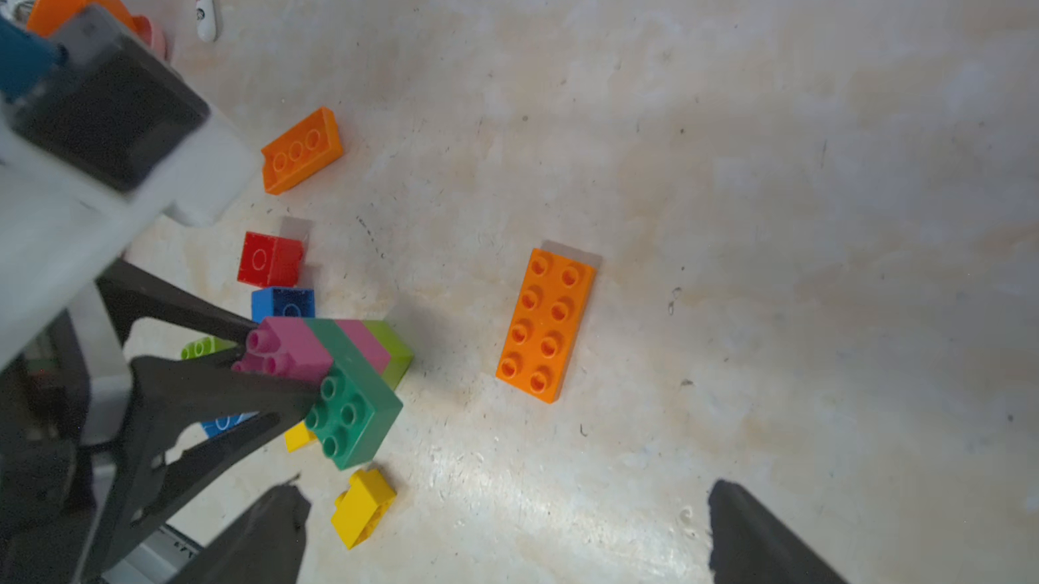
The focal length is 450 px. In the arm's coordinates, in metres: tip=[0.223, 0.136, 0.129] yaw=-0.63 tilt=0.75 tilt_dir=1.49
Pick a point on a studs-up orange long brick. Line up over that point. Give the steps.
Studs-up orange long brick: pixel (540, 335)
Where the gripper would land: (627, 402)
Error right in the image ≈ -0.038 m
Error up in the image ≈ 0.027 m
Image right, in the arm's axes = (cos(yaw), sin(yaw)) = (cos(-0.63), sin(-0.63)) = (0.808, -0.589)
Image up, in the arm's axes = (-sin(yaw), cos(yaw)) = (0.589, 0.808)
Move = error right * image right + error up * image up = -0.038 * (0.808, -0.589) + 0.027 * (0.589, 0.808) = (-0.015, 0.044) m
Goal = tip + move = (0.223, 0.136) + (-0.015, 0.044) = (0.208, 0.180) m
Distance to move = sqrt((-0.015)^2 + 0.044^2) = 0.046 m
Lined up already (within 0.02 m)? 0.046 >= 0.02, so no
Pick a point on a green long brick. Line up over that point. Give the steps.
Green long brick: pixel (354, 412)
Where the gripper would land: (627, 402)
Error right in the image ≈ -0.101 m
Error up in the image ≈ -0.002 m
Image right, in the arm's axes = (cos(yaw), sin(yaw)) = (cos(-0.63), sin(-0.63)) = (0.808, -0.589)
Image up, in the arm's axes = (-sin(yaw), cos(yaw)) = (0.589, 0.808)
Move = error right * image right + error up * image up = -0.101 * (0.808, -0.589) + (-0.002) * (0.589, 0.808) = (-0.083, 0.058) m
Goal = tip + move = (0.223, 0.136) + (-0.083, 0.058) = (0.140, 0.194) m
Distance to move = sqrt((-0.083)^2 + 0.058^2) = 0.101 m
Lined up already (within 0.02 m)? 0.101 >= 0.02, so no
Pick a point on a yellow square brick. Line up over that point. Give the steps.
Yellow square brick: pixel (363, 504)
Where the gripper would land: (627, 402)
Error right in the image ≈ -0.138 m
Error up in the image ≈ -0.056 m
Image right, in the arm's axes = (cos(yaw), sin(yaw)) = (cos(-0.63), sin(-0.63)) = (0.808, -0.589)
Image up, in the arm's axes = (-sin(yaw), cos(yaw)) = (0.589, 0.808)
Move = error right * image right + error up * image up = -0.138 * (0.808, -0.589) + (-0.056) * (0.589, 0.808) = (-0.144, 0.036) m
Goal = tip + move = (0.223, 0.136) + (-0.144, 0.036) = (0.079, 0.172) m
Distance to move = sqrt((-0.144)^2 + 0.036^2) = 0.148 m
Lined up already (within 0.02 m)? 0.148 >= 0.02, so no
